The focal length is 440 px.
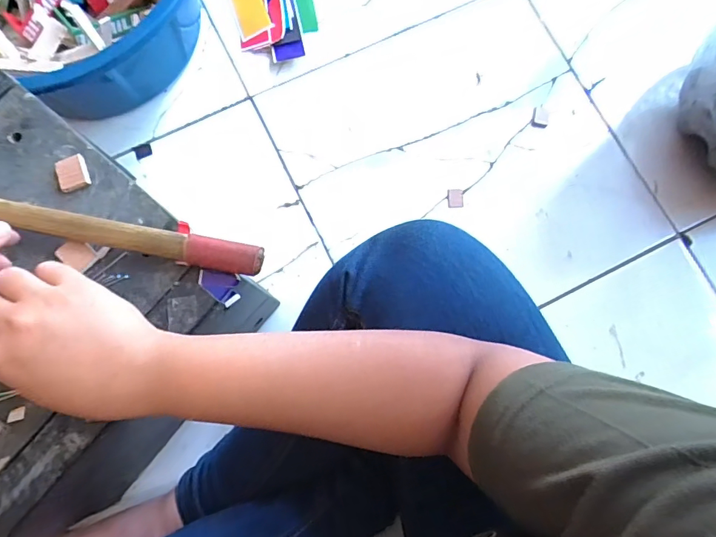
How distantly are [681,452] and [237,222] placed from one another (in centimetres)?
48.2

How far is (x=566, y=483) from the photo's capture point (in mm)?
186

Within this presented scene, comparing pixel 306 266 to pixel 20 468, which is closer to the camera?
pixel 20 468

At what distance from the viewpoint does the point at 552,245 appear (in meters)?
0.55

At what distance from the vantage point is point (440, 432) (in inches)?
10.51

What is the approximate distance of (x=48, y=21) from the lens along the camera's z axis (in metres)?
0.50

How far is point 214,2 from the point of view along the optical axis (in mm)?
593

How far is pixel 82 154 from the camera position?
1.102ft

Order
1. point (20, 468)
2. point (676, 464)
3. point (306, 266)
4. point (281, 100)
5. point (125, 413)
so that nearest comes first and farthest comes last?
point (676, 464) → point (125, 413) → point (20, 468) → point (306, 266) → point (281, 100)

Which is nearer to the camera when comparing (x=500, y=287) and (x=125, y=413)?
(x=125, y=413)

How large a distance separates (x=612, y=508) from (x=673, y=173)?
1.764ft

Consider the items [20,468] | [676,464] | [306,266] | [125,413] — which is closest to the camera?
[676,464]

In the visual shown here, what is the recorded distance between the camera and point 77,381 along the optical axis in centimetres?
24.3

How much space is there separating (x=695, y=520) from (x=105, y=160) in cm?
39.9

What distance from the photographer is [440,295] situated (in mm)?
329

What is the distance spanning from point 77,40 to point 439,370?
1.888 ft

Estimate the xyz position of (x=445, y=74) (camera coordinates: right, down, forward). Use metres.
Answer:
(0.117, -0.260, 0.590)

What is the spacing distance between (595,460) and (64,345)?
0.27 metres

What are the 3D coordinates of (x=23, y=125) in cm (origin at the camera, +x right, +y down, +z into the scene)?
(-26.0, -11.1, 34.2)

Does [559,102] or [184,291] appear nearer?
[184,291]

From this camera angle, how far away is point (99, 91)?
517 millimetres

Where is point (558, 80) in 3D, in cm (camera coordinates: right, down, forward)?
(26.3, -24.6, 57.7)

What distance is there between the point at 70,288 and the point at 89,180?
110 millimetres
